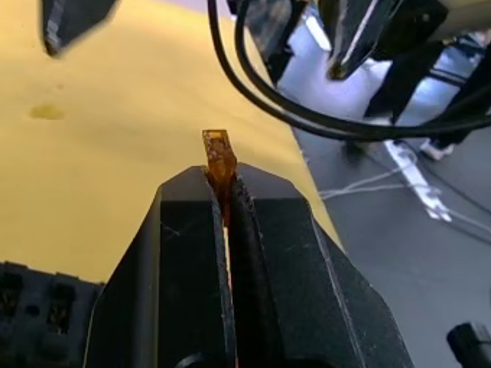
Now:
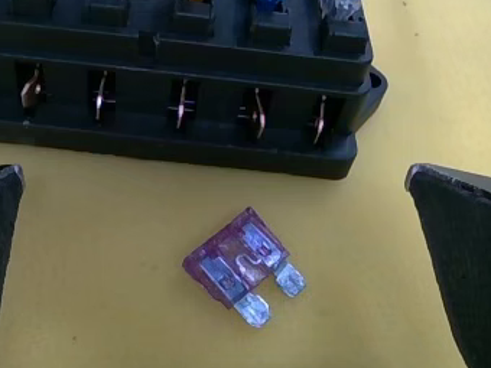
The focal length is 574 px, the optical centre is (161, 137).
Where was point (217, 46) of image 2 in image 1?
[67, 365]
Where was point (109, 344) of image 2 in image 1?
out of view
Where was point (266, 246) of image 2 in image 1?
out of view
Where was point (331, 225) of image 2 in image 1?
out of view
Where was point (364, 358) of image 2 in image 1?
out of view
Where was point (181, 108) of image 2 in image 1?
out of view
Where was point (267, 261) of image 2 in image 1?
out of view
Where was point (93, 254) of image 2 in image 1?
out of view
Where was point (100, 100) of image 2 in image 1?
out of view
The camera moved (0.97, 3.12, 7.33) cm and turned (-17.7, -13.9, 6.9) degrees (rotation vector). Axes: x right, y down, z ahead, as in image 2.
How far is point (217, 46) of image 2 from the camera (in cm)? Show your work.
Same point in image 1: (67, 365)
Lens distortion: small
Without the rotation = (67, 365) rotated by (17.7, 13.9, -6.9) degrees = (225, 176)
Disparity in y = 176 - 46 = 130 px
Pixels from centre = 176 - 137 = 39 px
Depth = (focal length · move down - pixels from centre · move ahead) / disparity = (574 · 3.12 - 39 · 7.33) / 130 = (1790.88 - 285.87) / 130 = 1505.01 / 130 = 11.6 cm
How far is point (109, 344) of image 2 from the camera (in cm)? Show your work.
Same point in image 1: out of view, so can't triangulate
Depth by eye ≈ 10.3 cm
